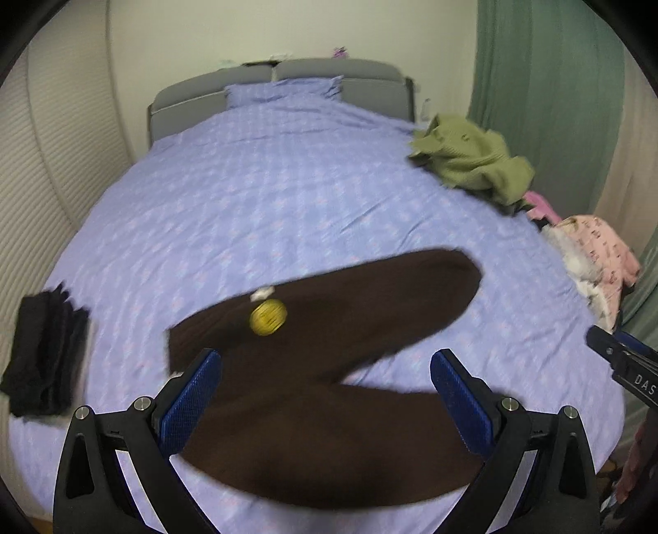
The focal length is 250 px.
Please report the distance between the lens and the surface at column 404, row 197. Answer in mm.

Roughly 646 millimetres.

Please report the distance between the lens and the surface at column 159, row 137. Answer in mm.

Roughly 1249 millimetres.

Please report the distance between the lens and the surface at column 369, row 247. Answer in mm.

Roughly 516 millimetres.

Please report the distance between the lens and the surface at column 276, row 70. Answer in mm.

Roughly 1233 millimetres.

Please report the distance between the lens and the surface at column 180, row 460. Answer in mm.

Roughly 246 millimetres.

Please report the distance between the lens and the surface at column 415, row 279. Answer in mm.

Roughly 431 millimetres.

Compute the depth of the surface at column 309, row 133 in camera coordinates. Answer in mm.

Roughly 1035 millimetres.

